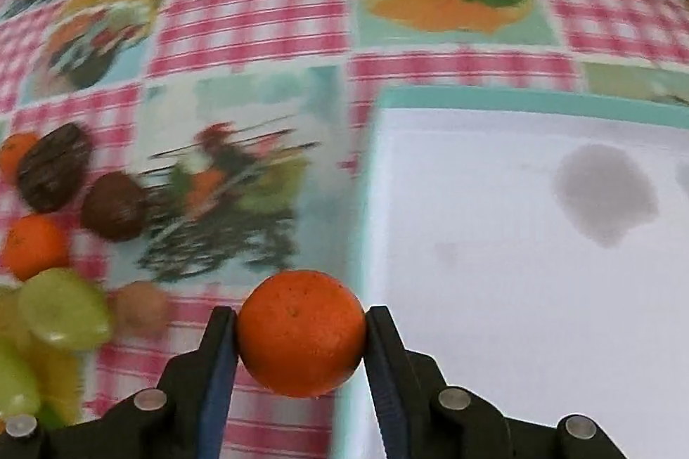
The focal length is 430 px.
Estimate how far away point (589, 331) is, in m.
0.146
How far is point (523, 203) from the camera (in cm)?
17.2
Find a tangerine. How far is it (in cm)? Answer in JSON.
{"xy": [302, 332], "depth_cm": 10.2}
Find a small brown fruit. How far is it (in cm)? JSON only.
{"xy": [142, 307], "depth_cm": 17.4}
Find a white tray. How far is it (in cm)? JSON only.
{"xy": [580, 107], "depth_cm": 16.0}
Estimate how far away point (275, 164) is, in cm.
20.8
